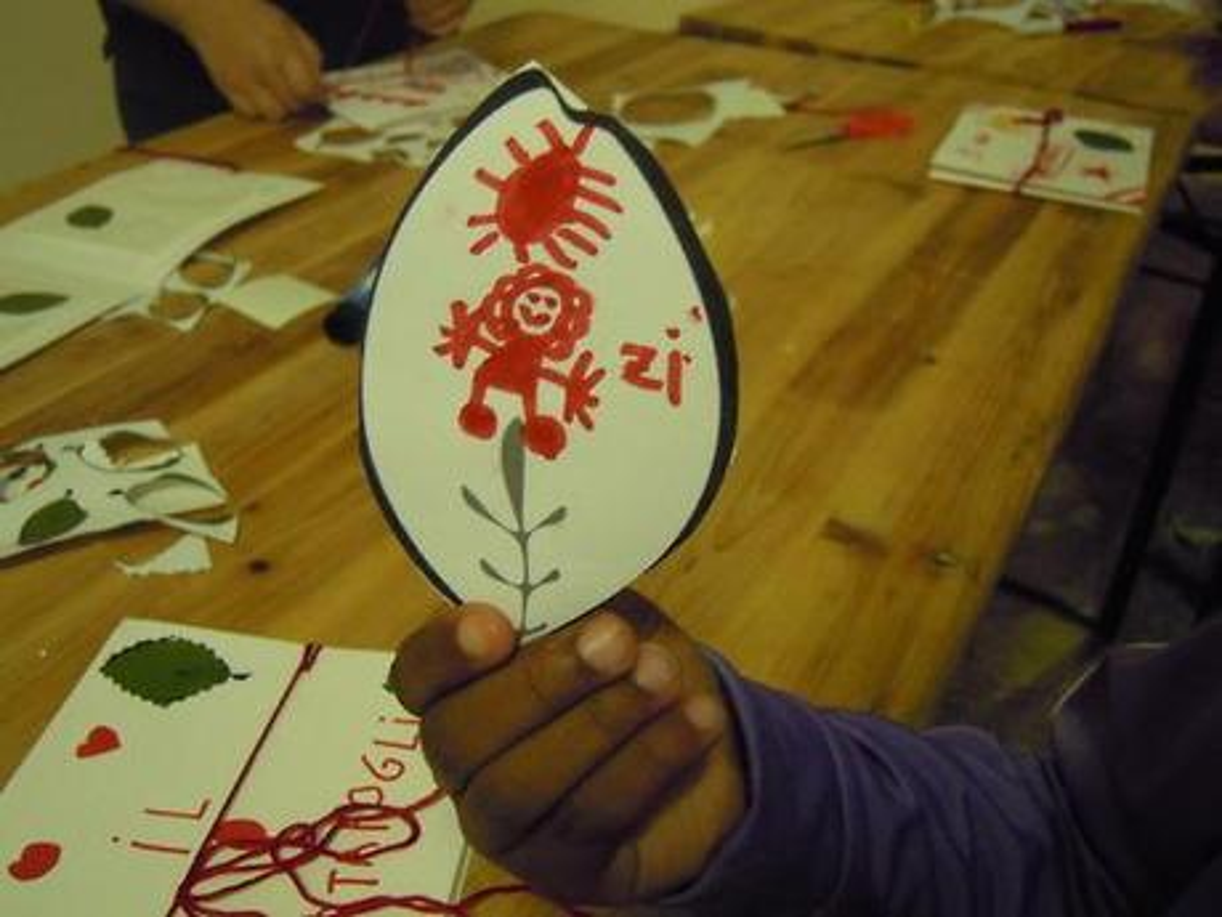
Input: Looking at this picture, how long is the cut paper scrap near (543,360) in centimeters? No need to be exact.
Output: Around 15cm.
Input: For this photo, is the cut paper scrap near (543,360) or the leaf-shaped paper cutout near (168,671) closer to the camera?
Output: The cut paper scrap.
Input: I'd like to know the width of the cut paper scrap near (543,360). (in centimeters) No need to be exact.
Output: Around 10cm.
